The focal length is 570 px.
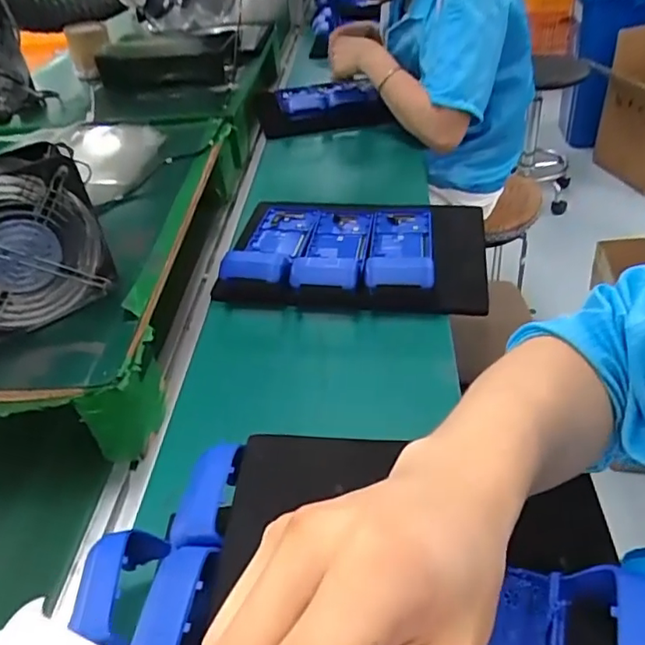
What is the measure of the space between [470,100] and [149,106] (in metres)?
0.589

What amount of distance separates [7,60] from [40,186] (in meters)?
0.716

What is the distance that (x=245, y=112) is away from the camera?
1.094 metres

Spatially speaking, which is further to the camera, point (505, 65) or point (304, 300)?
point (505, 65)

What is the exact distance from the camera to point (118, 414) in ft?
1.709

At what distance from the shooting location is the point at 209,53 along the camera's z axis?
107.4cm

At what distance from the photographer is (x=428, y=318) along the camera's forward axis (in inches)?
27.33

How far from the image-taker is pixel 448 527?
0.194 m

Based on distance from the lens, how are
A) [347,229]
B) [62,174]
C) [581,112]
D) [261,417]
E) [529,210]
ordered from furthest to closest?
[581,112]
[529,210]
[347,229]
[261,417]
[62,174]

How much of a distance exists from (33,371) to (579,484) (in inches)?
17.42

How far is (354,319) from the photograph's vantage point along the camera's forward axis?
703 mm

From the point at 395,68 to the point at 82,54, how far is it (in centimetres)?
64.7

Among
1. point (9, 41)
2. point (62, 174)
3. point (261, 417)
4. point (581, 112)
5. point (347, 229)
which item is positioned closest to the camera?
point (62, 174)

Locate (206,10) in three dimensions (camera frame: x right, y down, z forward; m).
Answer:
(-0.332, -0.890, 1.626)

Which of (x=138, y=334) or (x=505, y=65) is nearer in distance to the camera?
(x=138, y=334)

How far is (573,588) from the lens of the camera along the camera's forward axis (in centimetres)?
32.8

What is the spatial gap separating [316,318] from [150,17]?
1114 millimetres

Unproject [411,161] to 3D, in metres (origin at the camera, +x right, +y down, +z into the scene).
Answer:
(0.174, -0.314, 1.114)

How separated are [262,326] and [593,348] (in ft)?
1.383

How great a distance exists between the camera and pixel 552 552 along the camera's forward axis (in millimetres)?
363

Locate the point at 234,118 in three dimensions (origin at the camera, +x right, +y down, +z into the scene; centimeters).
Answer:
(-16.0, -37.3, 104.3)

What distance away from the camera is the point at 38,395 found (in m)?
0.491
